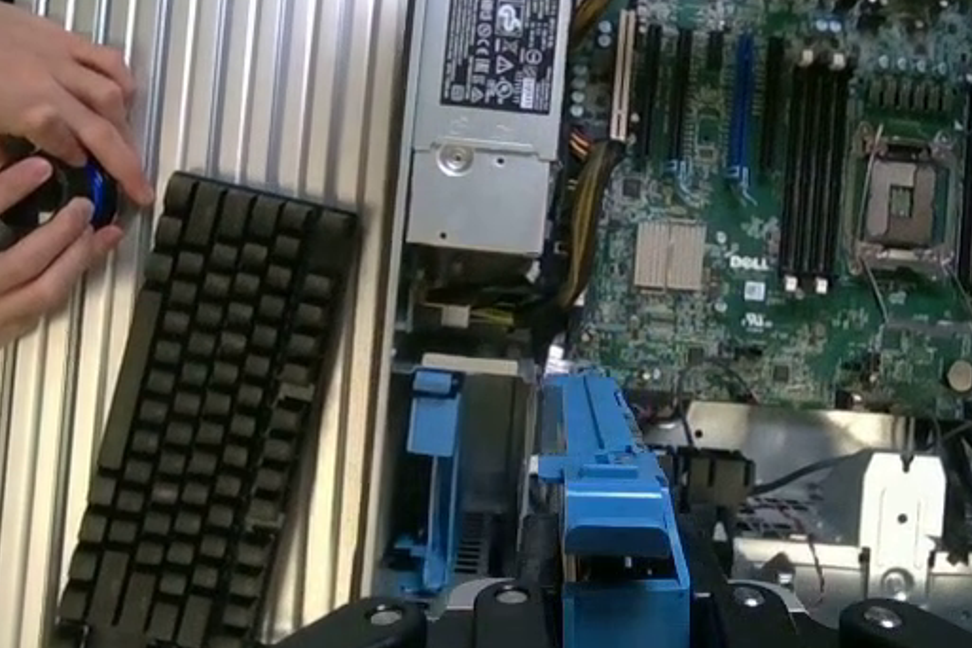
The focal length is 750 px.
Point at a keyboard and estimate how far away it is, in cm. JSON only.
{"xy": [196, 431], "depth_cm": 46.8}
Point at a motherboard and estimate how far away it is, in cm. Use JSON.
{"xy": [800, 163], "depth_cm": 49.8}
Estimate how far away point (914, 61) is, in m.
0.505
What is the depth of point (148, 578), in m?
0.460
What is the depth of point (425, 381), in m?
0.344
